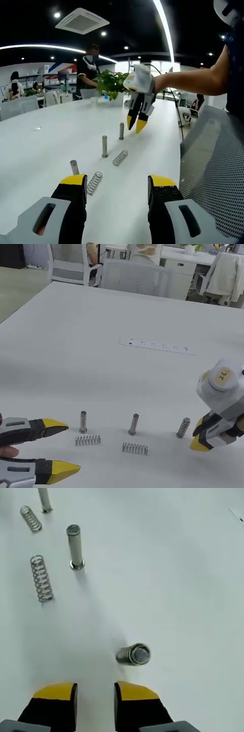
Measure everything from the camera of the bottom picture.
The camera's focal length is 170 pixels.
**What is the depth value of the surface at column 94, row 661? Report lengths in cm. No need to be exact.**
16 cm

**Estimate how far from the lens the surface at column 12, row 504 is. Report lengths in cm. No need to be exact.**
20 cm

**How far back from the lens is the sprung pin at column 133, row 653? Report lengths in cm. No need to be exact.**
11 cm

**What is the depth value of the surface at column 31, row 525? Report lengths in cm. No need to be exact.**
19 cm

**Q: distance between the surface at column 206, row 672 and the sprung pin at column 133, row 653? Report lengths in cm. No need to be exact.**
12 cm

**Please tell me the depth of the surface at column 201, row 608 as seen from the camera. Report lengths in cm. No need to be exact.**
20 cm

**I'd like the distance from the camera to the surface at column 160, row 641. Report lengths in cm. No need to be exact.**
17 cm

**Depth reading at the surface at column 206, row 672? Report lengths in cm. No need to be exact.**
17 cm

